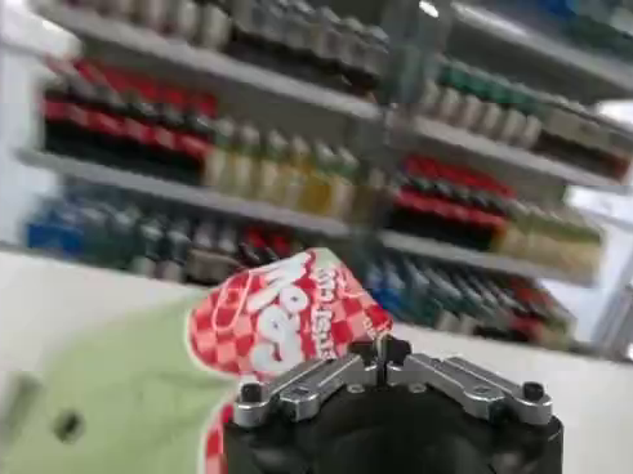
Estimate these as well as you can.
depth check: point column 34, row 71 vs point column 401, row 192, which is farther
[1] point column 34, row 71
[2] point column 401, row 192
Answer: 1
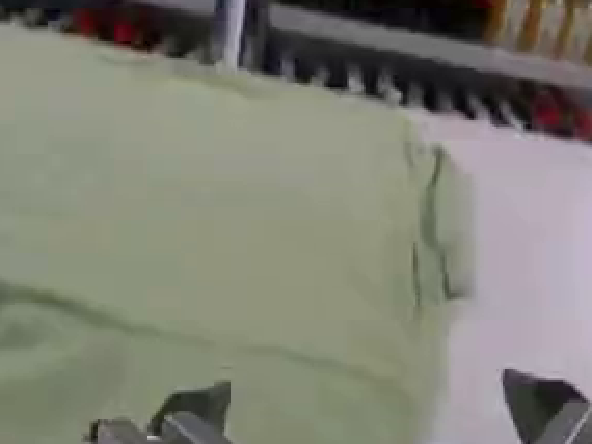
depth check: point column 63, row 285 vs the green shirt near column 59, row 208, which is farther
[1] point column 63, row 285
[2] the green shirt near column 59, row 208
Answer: 2
